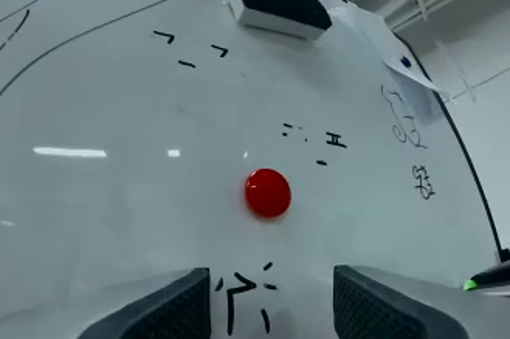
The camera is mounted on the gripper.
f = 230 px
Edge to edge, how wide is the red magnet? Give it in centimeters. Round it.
3 cm
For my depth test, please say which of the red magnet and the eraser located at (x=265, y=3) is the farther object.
The eraser
